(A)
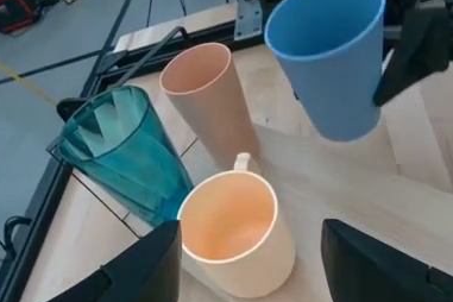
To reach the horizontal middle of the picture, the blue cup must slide right.
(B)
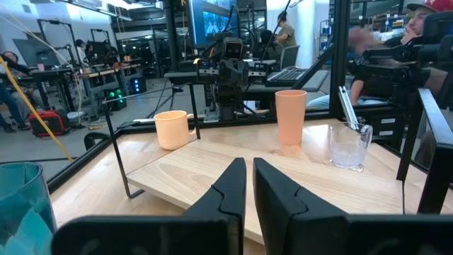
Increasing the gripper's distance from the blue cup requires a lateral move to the right.
